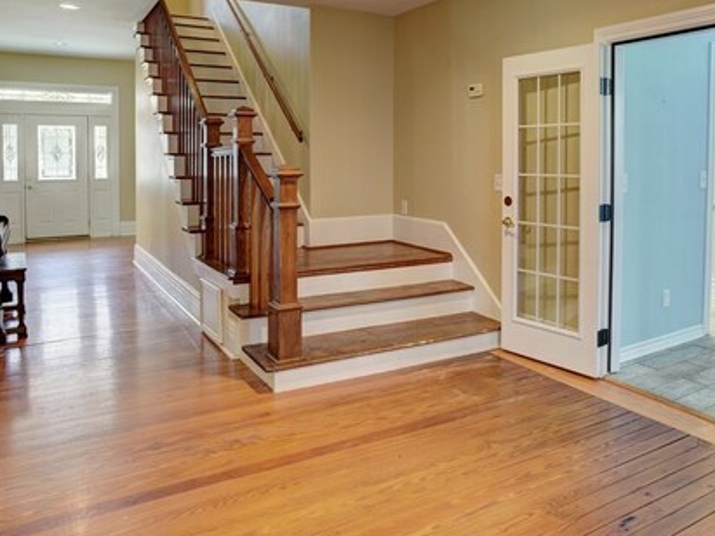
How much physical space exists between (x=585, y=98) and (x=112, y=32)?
706 cm

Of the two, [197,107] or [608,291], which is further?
[197,107]

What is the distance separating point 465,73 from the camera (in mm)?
4994

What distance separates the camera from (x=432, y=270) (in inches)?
206

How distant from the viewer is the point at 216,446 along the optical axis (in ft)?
10.6

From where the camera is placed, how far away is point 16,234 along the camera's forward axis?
10928 mm

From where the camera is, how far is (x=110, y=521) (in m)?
2.59

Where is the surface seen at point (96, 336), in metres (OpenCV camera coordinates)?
(-1.97, 0.52, 5.22)

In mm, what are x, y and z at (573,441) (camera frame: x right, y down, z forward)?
(1050, 840, 3179)

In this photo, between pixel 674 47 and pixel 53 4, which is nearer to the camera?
pixel 674 47

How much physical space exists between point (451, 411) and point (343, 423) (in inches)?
23.4

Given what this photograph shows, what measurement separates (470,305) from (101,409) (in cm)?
267

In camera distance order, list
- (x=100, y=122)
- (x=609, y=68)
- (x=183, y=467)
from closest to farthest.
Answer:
(x=183, y=467)
(x=609, y=68)
(x=100, y=122)

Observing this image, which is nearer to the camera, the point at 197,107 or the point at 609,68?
the point at 609,68

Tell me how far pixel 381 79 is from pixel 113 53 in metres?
6.31

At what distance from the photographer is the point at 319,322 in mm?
4542

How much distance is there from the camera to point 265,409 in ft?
12.1

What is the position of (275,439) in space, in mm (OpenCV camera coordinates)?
(-392, 833, 3297)

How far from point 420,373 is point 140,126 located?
5.34 m

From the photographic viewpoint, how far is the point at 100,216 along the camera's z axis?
11.6m

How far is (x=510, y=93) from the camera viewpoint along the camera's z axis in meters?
4.36

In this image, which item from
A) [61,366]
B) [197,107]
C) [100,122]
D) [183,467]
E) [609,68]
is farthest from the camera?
[100,122]

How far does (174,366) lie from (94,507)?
5.98ft
